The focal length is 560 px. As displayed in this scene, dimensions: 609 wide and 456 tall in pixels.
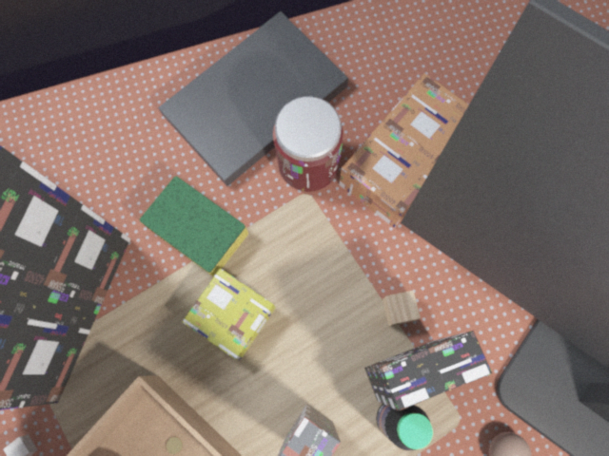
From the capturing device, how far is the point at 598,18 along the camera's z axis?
2.496 feet

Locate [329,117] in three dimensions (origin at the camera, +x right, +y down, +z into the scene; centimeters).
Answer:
(2.7, -11.9, 60.6)

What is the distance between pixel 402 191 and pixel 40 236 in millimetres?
375

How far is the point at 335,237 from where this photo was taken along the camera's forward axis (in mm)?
692

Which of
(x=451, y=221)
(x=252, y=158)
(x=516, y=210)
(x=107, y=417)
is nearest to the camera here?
(x=516, y=210)

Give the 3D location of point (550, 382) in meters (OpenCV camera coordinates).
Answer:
(0.277, 0.174, 0.637)

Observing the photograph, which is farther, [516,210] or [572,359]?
[572,359]

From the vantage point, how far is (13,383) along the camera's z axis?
1.759ft

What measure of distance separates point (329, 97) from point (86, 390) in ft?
1.514

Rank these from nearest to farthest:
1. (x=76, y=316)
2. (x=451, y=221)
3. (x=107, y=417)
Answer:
1. (x=451, y=221)
2. (x=107, y=417)
3. (x=76, y=316)

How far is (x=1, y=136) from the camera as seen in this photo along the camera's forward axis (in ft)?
2.405

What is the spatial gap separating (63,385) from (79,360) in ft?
0.103

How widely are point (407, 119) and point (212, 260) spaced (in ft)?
0.920

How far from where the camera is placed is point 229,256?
0.678 metres

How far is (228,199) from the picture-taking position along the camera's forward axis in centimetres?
70.7

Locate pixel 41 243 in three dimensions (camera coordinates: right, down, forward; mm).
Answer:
(-234, 14, 502)

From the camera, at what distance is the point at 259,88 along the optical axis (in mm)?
716

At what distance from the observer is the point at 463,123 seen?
13.99 inches

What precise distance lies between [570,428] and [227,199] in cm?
47.5

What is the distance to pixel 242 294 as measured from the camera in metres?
0.639

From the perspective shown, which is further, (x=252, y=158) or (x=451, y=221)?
(x=252, y=158)

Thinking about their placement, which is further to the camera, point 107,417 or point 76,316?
point 76,316

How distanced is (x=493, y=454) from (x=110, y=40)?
0.740 m
